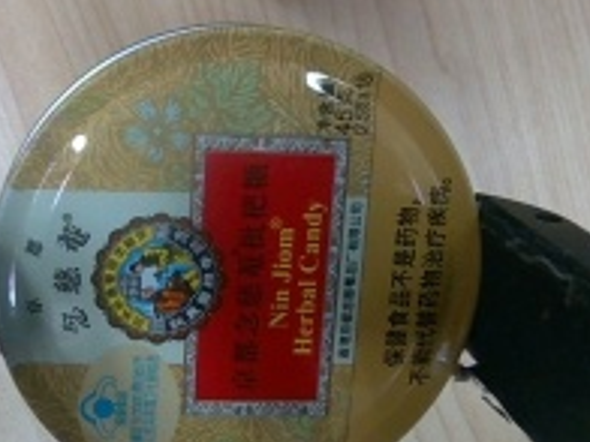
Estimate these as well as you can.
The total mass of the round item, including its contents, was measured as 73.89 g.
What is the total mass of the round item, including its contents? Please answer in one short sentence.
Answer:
The total mass of the round item, including its contents, is 73.89 g.
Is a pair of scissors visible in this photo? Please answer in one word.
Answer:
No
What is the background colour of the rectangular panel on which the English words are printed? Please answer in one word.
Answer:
Red
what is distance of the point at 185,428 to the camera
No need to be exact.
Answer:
86mm.
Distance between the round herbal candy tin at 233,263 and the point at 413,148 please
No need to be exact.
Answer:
27mm.
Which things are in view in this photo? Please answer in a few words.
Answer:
Herbal candy tin, black object, wood-grain surface
